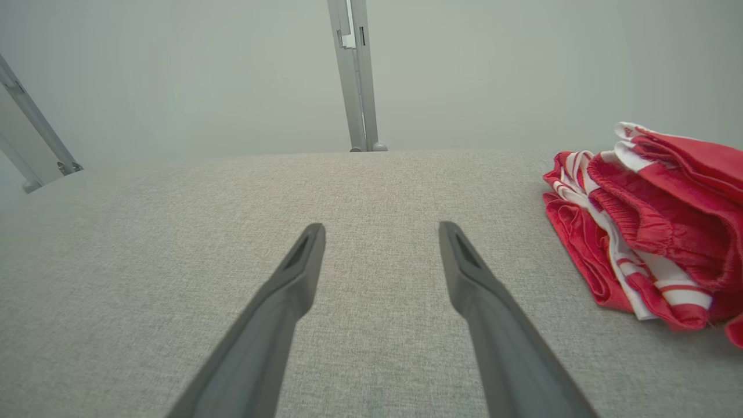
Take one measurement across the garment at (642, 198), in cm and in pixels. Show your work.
Physical size ≈ 12.8 cm
Edge pixels: (642, 126), (642, 320)
Size in pixels = 320 − 126 = 194 px
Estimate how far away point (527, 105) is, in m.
0.600
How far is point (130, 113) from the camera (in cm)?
73.5
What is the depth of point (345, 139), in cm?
70.1
